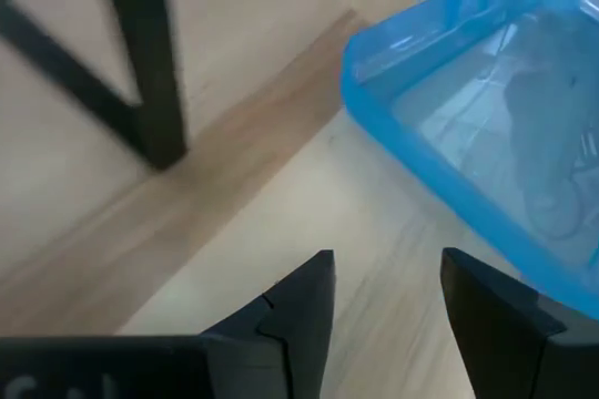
Tell me the sideways offset of the point at (527, 166) relative to the end effector. 6.8 cm right
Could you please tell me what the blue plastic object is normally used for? Holding or storing things
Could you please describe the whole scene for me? A blue translucent plastic container sits at the upper right on a light wood-grain surface, with some indistinct items visible in or through it. A dark, angled bar structure stands at the upper left, and two black gripper fingers reach in from the bottom edge. The picture is somewhat blurry.
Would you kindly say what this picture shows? It shows a blurry close view of a gripper's black fingers over a light wood-grain surface, near a blue plastic container and a dark bar structure.
Based on the wrist camera, what up or down move of the end effector aligns it with the point at (527, 166)? 1.6 cm up
How far past the fingertips, in the pointing direction, is the point at (527, 166)? approximately 6.0 cm
